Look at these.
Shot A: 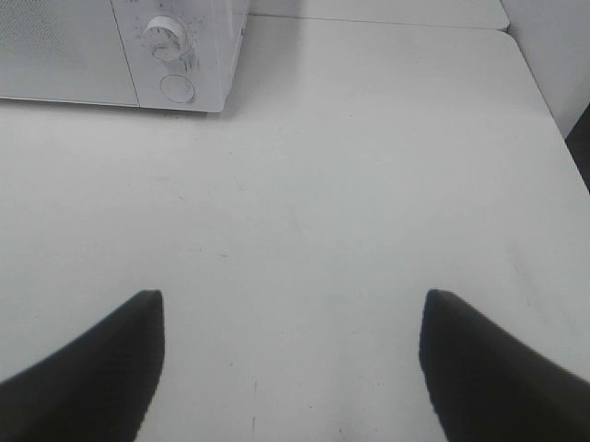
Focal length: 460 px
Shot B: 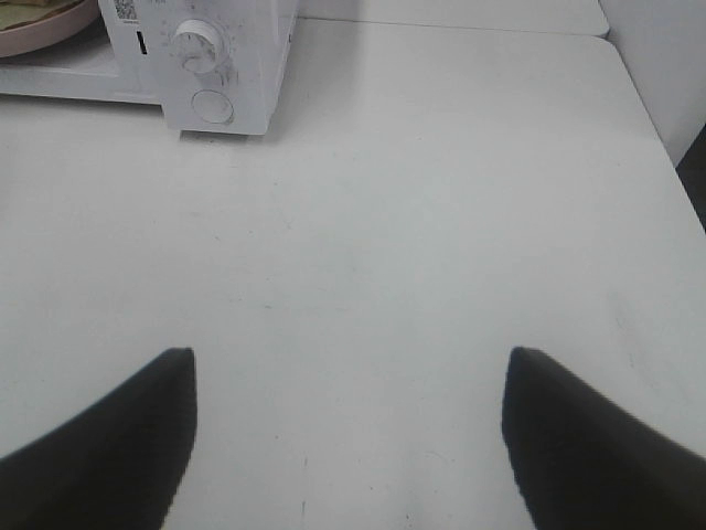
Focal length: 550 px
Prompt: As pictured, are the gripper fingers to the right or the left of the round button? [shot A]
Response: right

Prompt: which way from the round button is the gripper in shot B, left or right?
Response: right

